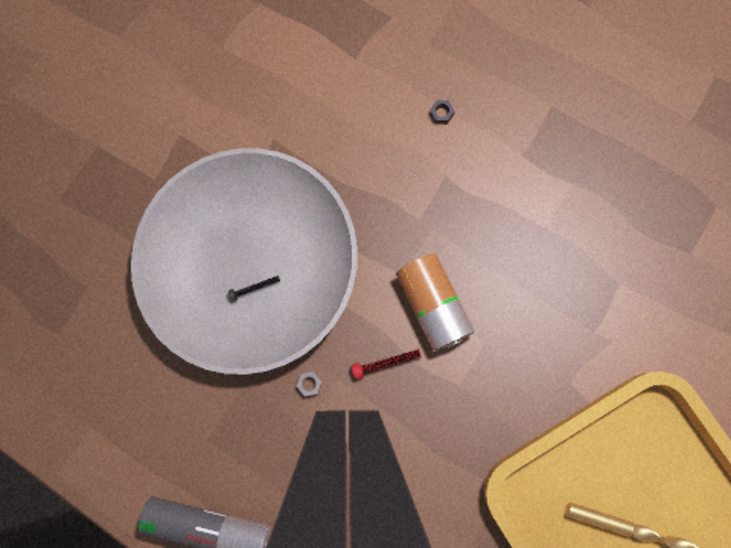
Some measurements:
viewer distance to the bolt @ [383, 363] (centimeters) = 41.4
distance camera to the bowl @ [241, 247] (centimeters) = 43.5
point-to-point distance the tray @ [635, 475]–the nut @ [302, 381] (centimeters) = 19.1
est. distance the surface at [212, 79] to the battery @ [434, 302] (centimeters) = 20.5
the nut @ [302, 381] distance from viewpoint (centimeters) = 41.5
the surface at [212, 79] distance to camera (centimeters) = 46.0
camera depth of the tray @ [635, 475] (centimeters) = 39.6
